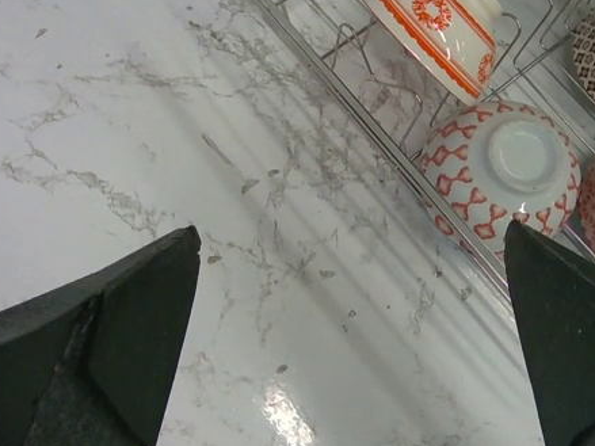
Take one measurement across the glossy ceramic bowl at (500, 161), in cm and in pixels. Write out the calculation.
Real size: about 10.1 cm
Edges: (461, 114), (558, 229)
Apparent size = sqrt((558 - 461)^2 + (229 - 114)^2) = 150 px
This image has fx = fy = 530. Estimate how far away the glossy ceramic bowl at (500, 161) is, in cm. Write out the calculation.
Depth = focal length * real size / apparent size = 530 * 10.1 / 150 = 35.7 cm
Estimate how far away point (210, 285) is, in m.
0.392
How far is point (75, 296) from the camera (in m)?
0.095
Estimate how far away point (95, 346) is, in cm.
9.1
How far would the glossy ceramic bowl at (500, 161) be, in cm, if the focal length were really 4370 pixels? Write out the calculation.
Depth = focal length * real size / apparent size = 4370 * 10.1 / 150 = 294.2 cm
